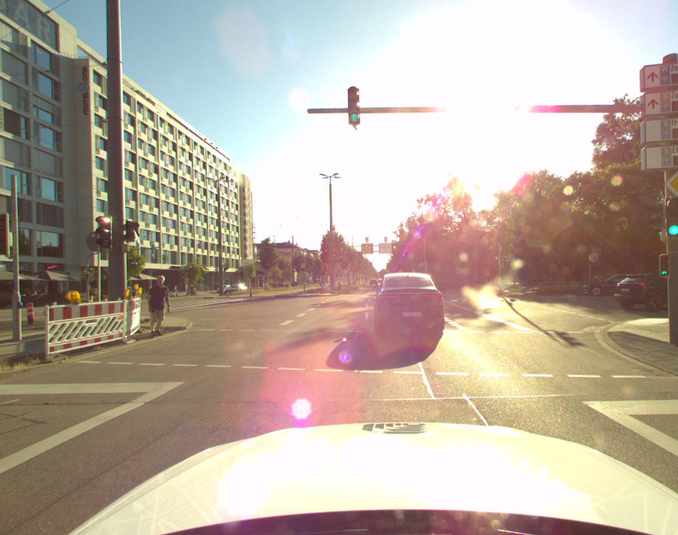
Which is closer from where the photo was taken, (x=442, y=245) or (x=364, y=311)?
(x=364, y=311)

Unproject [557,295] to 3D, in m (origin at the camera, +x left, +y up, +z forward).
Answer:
(-15.57, -1.93, 25.43)

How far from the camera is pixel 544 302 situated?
19237 millimetres

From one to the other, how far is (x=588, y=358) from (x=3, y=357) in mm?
11657

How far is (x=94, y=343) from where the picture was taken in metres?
9.43

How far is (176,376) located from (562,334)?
8.97m

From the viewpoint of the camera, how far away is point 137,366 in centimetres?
750

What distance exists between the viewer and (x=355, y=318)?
49.1 ft

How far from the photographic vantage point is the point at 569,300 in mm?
20196

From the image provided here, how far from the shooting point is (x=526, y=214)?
178 ft

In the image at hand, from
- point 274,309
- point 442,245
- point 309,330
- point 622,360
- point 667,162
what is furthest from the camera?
point 442,245

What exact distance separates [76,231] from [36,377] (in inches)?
2194

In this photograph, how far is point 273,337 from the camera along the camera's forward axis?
10.6 meters

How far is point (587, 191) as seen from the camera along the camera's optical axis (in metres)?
32.4

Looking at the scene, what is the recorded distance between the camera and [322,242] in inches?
1839

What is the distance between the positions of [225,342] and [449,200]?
5541 centimetres

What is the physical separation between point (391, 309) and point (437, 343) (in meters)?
1.54

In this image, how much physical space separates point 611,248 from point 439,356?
32415mm

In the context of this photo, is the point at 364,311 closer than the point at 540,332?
No

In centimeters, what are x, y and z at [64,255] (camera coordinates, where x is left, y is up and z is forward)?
(3347, 136, 5264)

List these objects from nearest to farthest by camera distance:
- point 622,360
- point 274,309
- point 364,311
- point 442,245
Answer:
point 622,360 → point 364,311 → point 274,309 → point 442,245

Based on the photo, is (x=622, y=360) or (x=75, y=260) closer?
(x=622, y=360)

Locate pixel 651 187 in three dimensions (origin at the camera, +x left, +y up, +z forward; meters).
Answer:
(-32.13, 8.14, 35.84)
